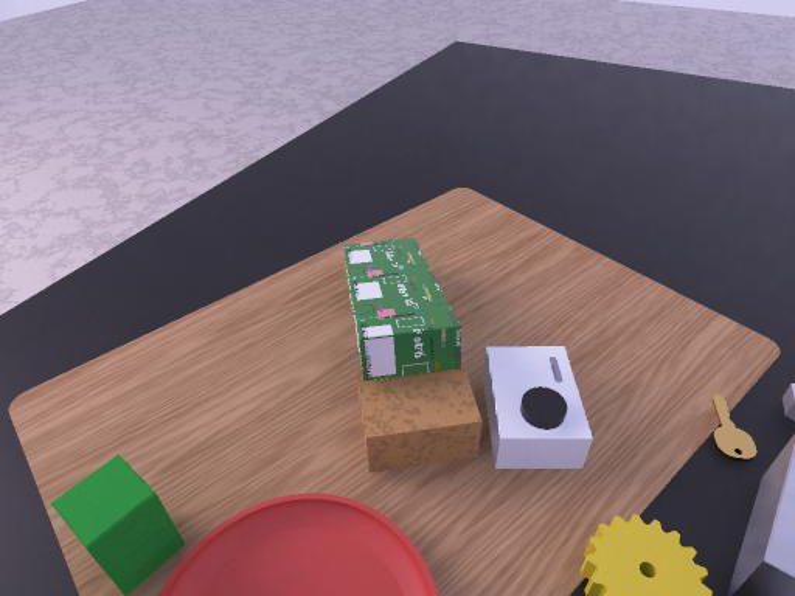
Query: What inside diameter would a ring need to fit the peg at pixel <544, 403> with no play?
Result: around 2.4 cm
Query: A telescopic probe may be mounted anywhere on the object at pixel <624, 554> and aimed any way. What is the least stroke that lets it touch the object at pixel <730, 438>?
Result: around 7.2 cm
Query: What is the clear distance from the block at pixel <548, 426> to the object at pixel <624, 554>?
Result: around 3.6 cm
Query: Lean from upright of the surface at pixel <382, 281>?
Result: around 76 deg
